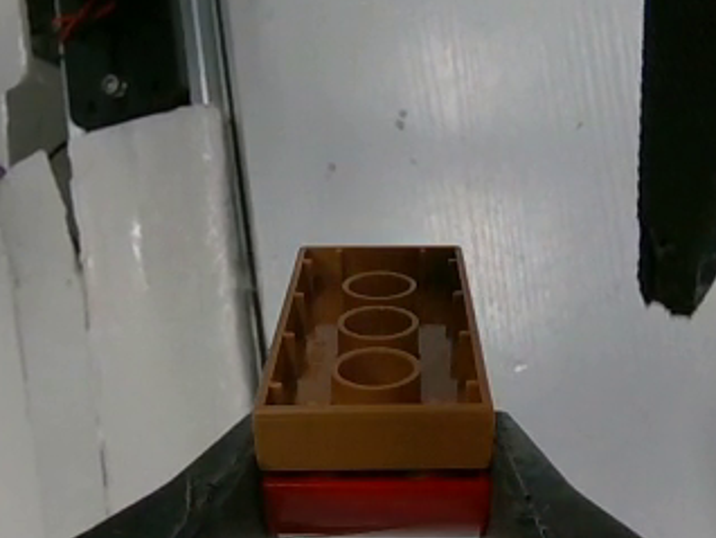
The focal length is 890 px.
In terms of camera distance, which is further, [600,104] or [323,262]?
[600,104]

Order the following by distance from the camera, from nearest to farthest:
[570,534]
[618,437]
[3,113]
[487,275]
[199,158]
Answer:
[570,534], [618,437], [487,275], [199,158], [3,113]

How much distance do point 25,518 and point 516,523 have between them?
0.45 metres

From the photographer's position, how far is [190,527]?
93 mm

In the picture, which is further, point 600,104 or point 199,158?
point 199,158

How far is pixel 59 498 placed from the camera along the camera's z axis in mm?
476

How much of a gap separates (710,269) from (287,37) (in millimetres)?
377

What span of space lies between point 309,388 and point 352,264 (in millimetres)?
40

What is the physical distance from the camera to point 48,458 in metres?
0.48

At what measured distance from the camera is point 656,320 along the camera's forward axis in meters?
0.36

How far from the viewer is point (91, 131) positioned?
1.574 feet

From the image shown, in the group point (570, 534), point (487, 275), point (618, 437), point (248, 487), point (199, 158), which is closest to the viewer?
point (570, 534)

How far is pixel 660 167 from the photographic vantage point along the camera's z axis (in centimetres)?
10.5

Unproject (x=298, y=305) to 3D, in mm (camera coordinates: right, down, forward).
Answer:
(-10, 6, 153)

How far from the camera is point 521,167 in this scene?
39.4 cm

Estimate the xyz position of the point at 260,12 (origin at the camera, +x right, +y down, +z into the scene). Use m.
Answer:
(-0.049, -0.130, 0.460)

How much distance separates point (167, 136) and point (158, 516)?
0.38 meters

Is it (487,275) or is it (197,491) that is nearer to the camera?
(197,491)

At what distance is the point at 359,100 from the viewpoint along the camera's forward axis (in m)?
0.43

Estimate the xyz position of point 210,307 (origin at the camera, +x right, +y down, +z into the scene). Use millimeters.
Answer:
(-72, 19, 442)

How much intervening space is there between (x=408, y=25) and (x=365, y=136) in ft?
0.18

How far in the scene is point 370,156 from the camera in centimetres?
42.4

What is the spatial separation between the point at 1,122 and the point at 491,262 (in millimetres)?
311
